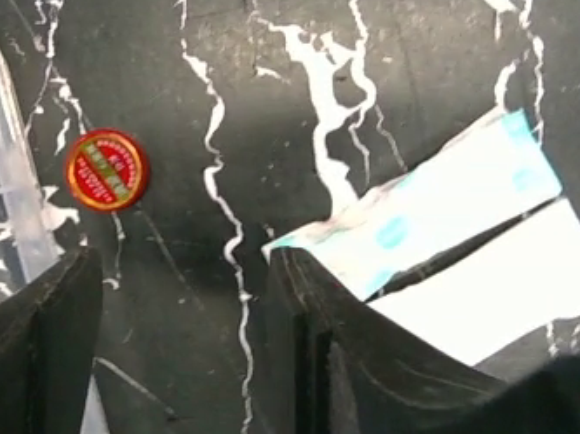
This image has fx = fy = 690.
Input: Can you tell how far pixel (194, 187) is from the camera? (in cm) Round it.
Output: About 22cm
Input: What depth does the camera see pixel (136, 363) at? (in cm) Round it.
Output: About 23cm
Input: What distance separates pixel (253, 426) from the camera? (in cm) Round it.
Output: About 23cm
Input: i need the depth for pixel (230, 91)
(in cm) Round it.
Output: About 21cm
